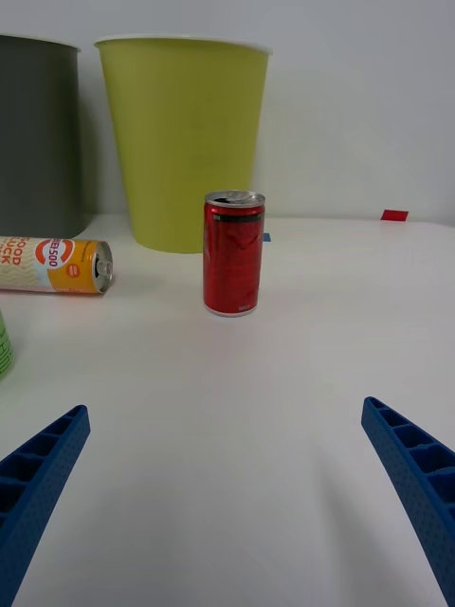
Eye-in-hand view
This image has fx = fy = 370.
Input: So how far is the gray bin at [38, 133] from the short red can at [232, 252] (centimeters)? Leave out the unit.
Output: 30.0
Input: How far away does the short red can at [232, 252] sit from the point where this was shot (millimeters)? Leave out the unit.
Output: 312
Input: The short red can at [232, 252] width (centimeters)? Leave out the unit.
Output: 5.1
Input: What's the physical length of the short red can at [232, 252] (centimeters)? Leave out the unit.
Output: 11.1
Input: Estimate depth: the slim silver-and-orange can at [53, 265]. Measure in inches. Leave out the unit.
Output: 13.6
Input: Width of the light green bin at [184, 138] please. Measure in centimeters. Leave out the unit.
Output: 17.2
